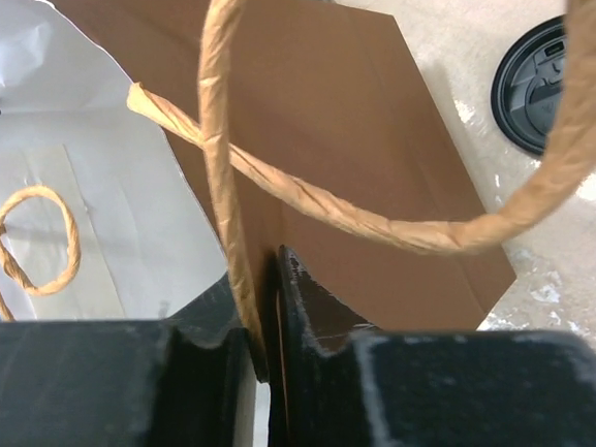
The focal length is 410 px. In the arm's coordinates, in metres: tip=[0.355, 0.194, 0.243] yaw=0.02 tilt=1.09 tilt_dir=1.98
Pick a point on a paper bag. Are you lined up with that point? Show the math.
Paper bag: pixel (333, 106)
Going straight down, the gripper lands at: (437, 245)
Offset right in the image ≈ -0.006 m
Offset up in the image ≈ 0.073 m
Image right, in the arm's axes = (cos(yaw), sin(yaw)) = (cos(0.02), sin(0.02)) = (1.000, 0.020)
Image up, in the arm's axes = (-sin(yaw), cos(yaw)) = (-0.020, 1.000)
Move = offset right × image right + offset up × image up = -0.006 × (1.000, 0.020) + 0.073 × (-0.020, 1.000) = (-0.007, 0.073) m
Target = tip + move = (0.355, 0.194) + (-0.007, 0.073) = (0.348, 0.267) m
Distance to move = √((-0.007)² + 0.073²) = 0.073 m
Lined up (within 0.02 m)? 0.073 ≥ 0.02, so no
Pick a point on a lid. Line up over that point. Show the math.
Lid: pixel (526, 95)
Going straight down, the gripper lands at: (437, 245)
Offset right in the image ≈ 0.070 m
Offset up in the image ≈ 0.105 m
Image right, in the arm's axes = (cos(yaw), sin(yaw)) = (cos(0.02), sin(0.02)) = (1.000, 0.020)
Image up, in the arm's axes = (-sin(yaw), cos(yaw)) = (-0.020, 1.000)
Move = offset right × image right + offset up × image up = 0.070 × (1.000, 0.020) + 0.105 × (-0.020, 1.000) = (0.068, 0.106) m
Target = tip + move = (0.355, 0.194) + (0.068, 0.106) = (0.423, 0.300) m
Distance to move = √(0.068² + 0.106²) = 0.126 m
Lined up already (within 0.02 m)? 0.126 ≥ 0.02, so no
